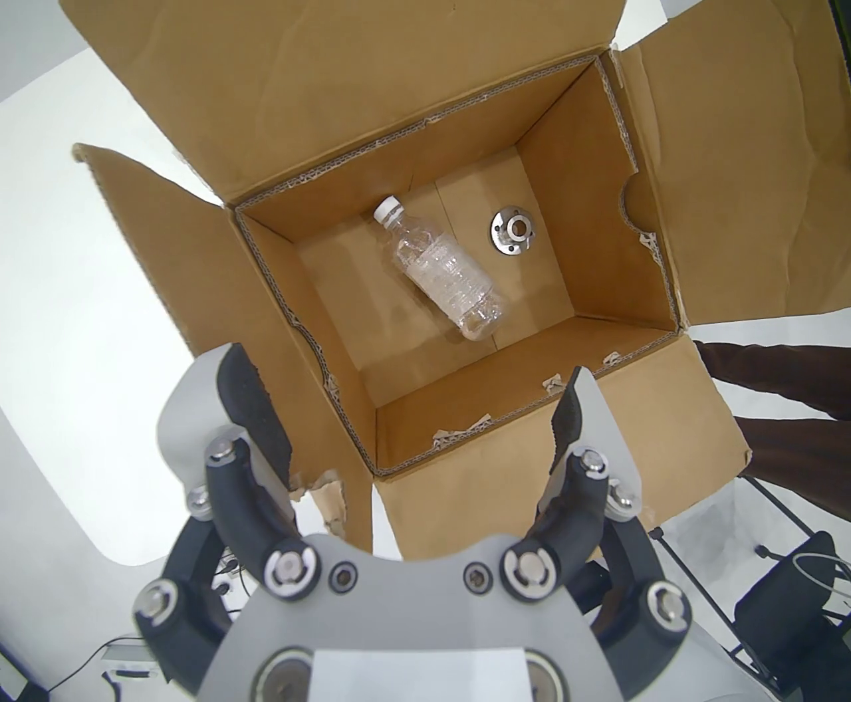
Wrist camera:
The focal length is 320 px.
- Sanity check: how long is the bottle really? Use a full sentence.
- Measured along its longest side, the bottle is about 18.7 centimeters.
- Quick one: is the bottle under 3 centimeters wide? True or false?
- False.
- Depth comparison between the flange and the box: which is farther? Use a full sentence.
- Seen from the camera, of the flange and the box the further one is the flange.
